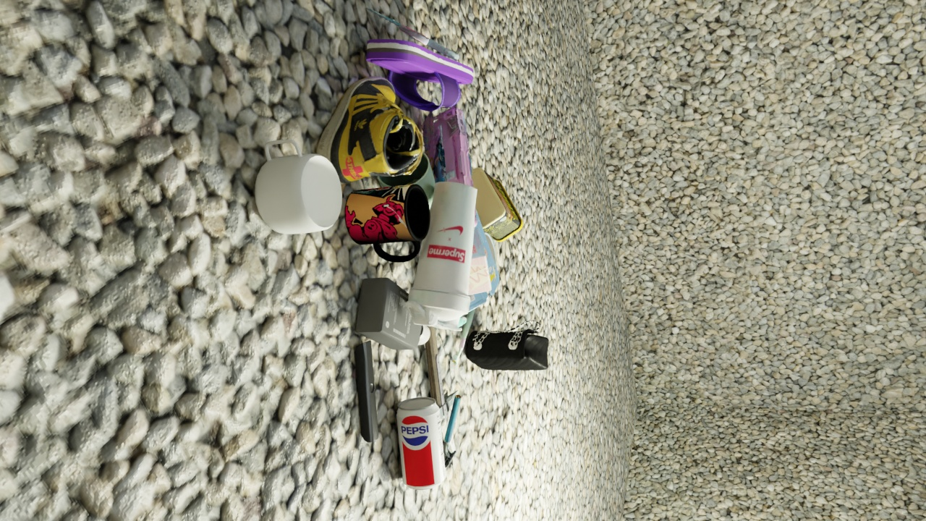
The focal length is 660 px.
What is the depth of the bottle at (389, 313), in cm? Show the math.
Edge pixels: (353, 328), (423, 328)
Physical size across the view ≈ 11.0 cm
Apparent size = 423 - 353 = 70 px
Distance = focal length * physical size / apparent size = 660 * 11.0 / 70 = 103.7 cm
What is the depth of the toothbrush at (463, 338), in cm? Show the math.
Edge pixels: (472, 310), (454, 361)
Physical size across the view ≈ 10.9 cm
Apparent size = sqrt((472 - 454)^2 + (361 - 310)^2) = 54 px
Distance = focal length * physical size / apparent size = 660 * 10.9 / 54 = 133.2 cm
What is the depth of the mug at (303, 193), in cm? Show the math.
Edge pixels: (291, 140), (291, 234)
Physical size across the view ≈ 11.3 cm
Apparent size = 234 - 140 = 94 px
Distance = focal length * physical size / apparent size = 660 * 11.3 / 94 = 79.3 cm
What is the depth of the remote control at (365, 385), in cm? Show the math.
Edge pixels: (361, 342), (370, 442)
Physical size across the view ≈ 14.7 cm
Apparent size = sqrt((370 - 361)^2 + (442 - 342)^2) = 100 px
Distance = focal length * physical size / apparent size = 660 * 14.7 / 100 = 97.0 cm
